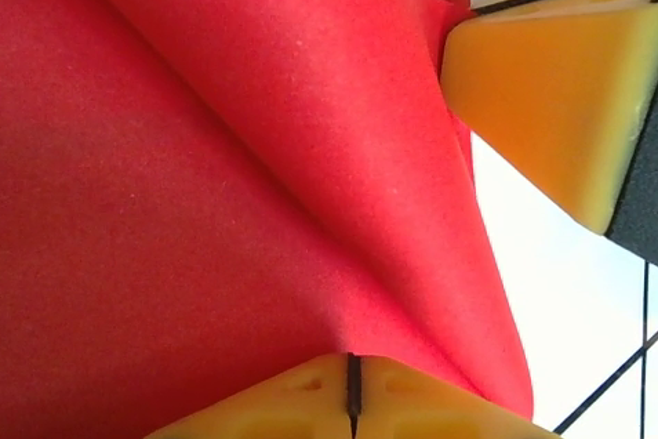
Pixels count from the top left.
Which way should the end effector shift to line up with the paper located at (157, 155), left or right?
left
